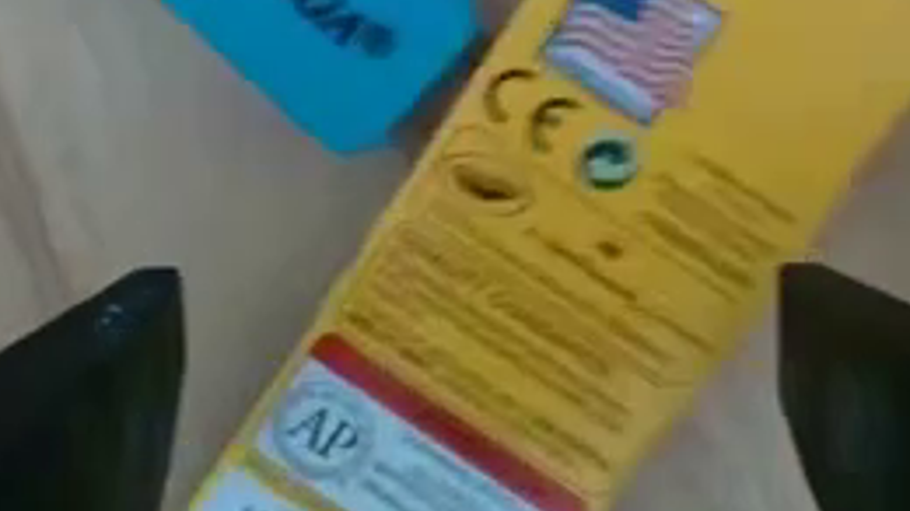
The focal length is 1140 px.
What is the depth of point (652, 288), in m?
0.106
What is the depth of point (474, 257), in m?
0.108
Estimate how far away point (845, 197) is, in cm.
11.9
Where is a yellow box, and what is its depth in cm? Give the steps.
Pixel: (656, 19)
Opposite edges: (399, 193), (694, 389)
Apparent span = sqrt((694 - 399)^2 + (389 - 193)^2) = 354 px
True span ≈ 3.3 cm
Distance from the camera = focal length * true span / apparent span = 1140 * 3.3 / 354 = 10.6 cm
